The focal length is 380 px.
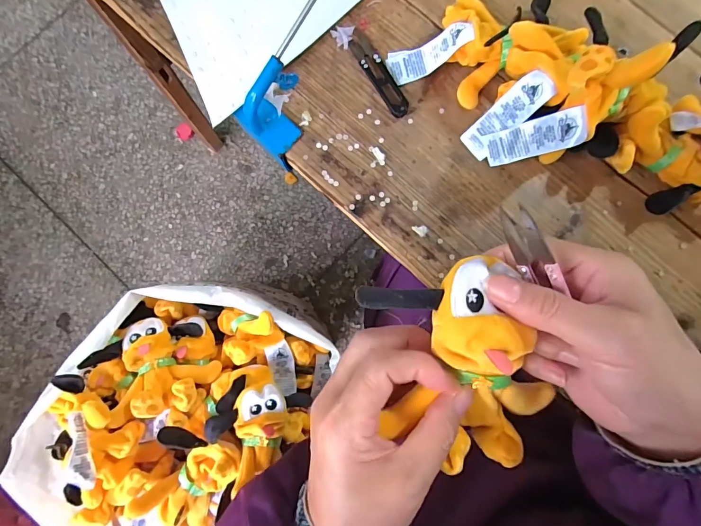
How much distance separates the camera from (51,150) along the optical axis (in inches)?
39.87

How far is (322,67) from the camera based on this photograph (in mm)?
380

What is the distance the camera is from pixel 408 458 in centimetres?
19.6

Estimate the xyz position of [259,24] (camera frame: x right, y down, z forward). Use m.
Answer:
(-0.092, -0.241, 0.381)

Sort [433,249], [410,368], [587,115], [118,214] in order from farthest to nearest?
[118,214]
[433,249]
[587,115]
[410,368]

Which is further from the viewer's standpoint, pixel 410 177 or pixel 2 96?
pixel 2 96

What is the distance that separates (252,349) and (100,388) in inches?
6.93

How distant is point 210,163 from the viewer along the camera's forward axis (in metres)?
1.020

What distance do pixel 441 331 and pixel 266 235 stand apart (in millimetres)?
855

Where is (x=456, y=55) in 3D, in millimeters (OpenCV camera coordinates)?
(102, -199, 361)

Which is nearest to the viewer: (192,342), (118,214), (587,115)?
(587,115)

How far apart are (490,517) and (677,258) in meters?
0.299

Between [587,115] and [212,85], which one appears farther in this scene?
[212,85]

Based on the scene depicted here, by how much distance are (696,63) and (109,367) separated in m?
0.698

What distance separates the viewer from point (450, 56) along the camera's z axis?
13.97 inches

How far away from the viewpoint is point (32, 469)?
41.2 cm

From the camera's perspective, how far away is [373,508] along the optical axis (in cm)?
19.0

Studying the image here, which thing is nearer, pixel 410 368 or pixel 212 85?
pixel 410 368

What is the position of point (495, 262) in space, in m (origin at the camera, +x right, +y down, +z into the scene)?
(0.081, 0.000, 0.210)

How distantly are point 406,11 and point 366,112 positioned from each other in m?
0.115

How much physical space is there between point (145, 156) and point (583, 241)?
3.448ft

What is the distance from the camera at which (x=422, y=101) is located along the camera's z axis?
14.80 inches

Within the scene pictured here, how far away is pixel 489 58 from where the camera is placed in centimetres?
35.4
